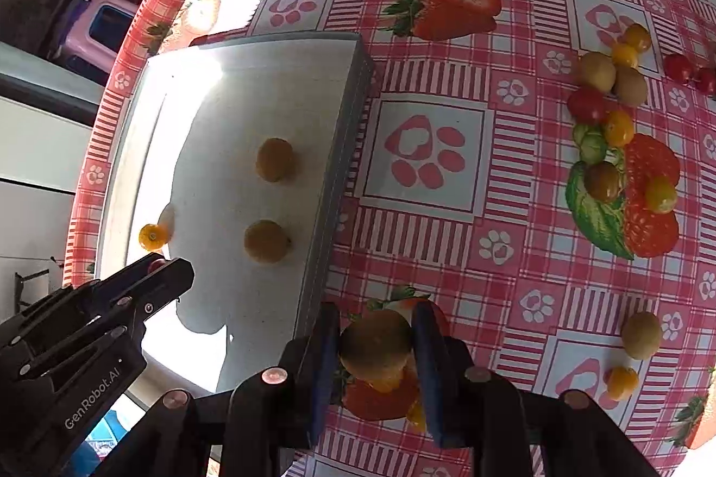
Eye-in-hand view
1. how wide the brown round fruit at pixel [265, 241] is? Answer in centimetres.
2.5
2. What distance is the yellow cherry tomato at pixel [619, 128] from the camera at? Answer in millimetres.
145
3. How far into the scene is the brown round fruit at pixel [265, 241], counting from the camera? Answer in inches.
7.4
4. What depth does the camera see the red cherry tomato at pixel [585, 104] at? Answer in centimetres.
15.1
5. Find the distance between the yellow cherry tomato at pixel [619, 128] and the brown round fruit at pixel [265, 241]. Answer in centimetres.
21.5
